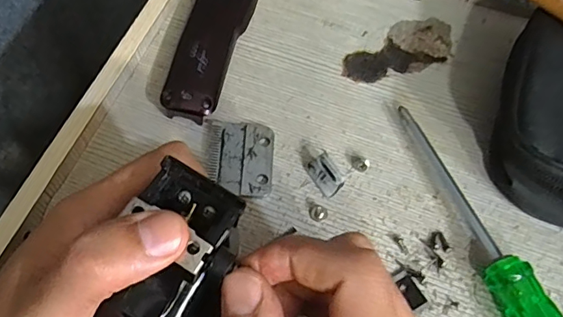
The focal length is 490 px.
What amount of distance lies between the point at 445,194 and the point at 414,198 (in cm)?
1.7

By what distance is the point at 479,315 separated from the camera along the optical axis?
0.25 meters

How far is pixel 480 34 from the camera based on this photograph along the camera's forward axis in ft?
1.09

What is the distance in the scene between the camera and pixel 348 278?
0.16 metres

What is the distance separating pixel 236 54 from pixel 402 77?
0.351 feet

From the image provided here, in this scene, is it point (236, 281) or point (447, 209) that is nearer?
point (236, 281)

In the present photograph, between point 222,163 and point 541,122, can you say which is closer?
point 541,122

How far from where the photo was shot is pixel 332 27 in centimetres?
33.0

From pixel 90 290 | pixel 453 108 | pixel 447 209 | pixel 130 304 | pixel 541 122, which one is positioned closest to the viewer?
pixel 90 290

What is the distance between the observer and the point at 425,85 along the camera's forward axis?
12.29 inches

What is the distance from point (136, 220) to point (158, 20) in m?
0.20

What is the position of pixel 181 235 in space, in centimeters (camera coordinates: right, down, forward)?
(-3.4, 2.6, 16.4)

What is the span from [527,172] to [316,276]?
14.5 cm

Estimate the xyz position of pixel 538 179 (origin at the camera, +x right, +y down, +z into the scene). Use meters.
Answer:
(0.125, 0.010, 0.249)

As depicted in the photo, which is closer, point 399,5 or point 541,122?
point 541,122

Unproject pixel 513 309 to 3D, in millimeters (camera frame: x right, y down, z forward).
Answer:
(109, 71, 240)

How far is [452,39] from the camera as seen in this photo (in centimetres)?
32.9

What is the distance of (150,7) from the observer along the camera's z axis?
1.052ft

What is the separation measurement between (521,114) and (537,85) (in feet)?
0.07

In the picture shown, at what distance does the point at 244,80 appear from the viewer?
0.31 m

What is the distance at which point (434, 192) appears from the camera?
11.03 inches

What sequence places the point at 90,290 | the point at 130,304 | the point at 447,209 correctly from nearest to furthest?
the point at 90,290 < the point at 130,304 < the point at 447,209

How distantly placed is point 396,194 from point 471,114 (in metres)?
0.07
